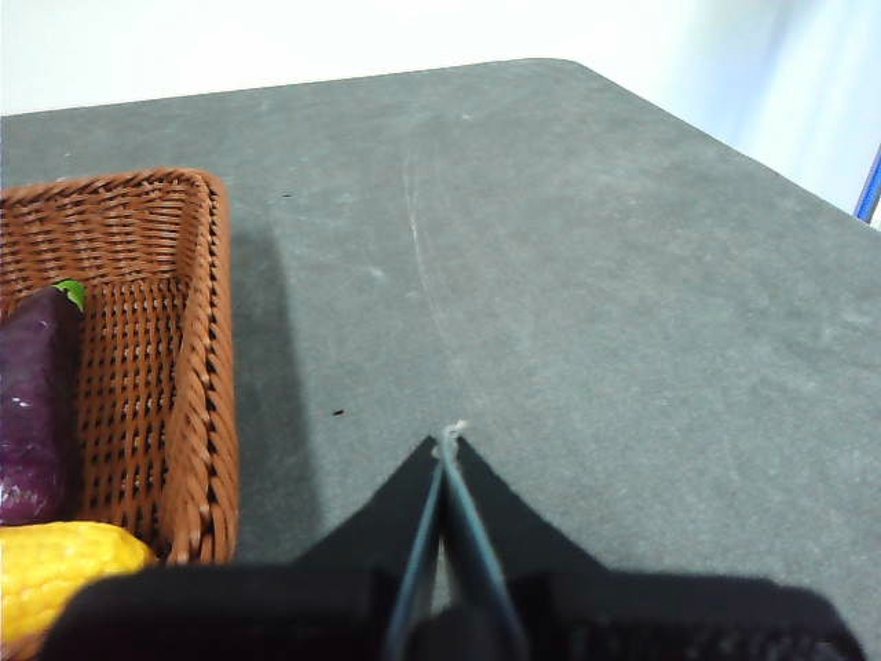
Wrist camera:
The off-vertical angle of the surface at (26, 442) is 68°.
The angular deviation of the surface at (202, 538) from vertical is 65°.
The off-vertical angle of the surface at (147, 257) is 20°.
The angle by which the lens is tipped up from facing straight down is 52°.
